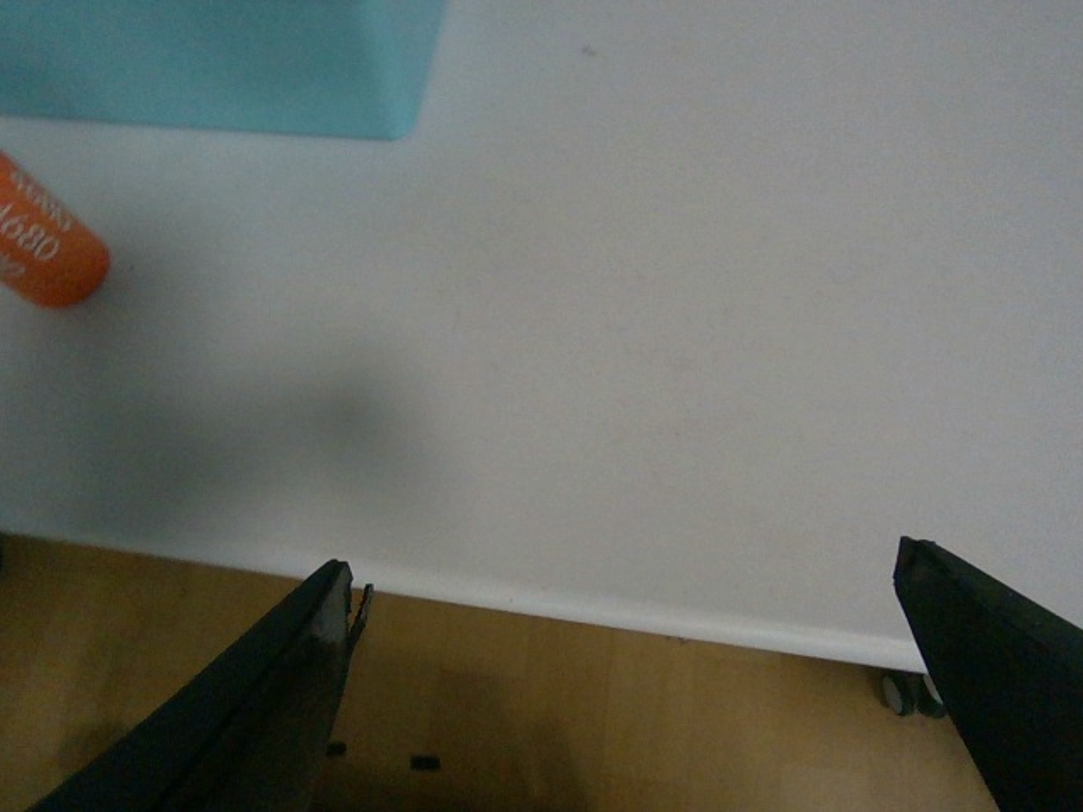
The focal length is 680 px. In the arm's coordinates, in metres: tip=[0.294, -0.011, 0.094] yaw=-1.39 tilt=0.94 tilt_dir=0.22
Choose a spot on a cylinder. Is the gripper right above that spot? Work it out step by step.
Cylinder: pixel (43, 246)
Where the gripper would land: (570, 696)
Offset right in the picture ≈ -0.239 m
Offset up in the picture ≈ 0.167 m
Picture right, in the arm's axes = (cos(yaw), sin(yaw)) = (cos(-1.39), sin(-1.39)) = (0.180, -0.984)
Picture up, in the arm's axes = (-sin(yaw), cos(yaw)) = (0.984, 0.180)
Move = offset right * picture right + offset up * picture up = -0.239 * (0.180, -0.984) + 0.167 * (0.984, 0.180) = (0.121, 0.265) m
New position = tip + move = (0.294, -0.011) + (0.121, 0.265) = (0.415, 0.254) m
Length of the move = sqrt(0.121^2 + 0.265^2) = 0.291 m
Lined up (within 0.02 m)? 0.291 >= 0.02, so no
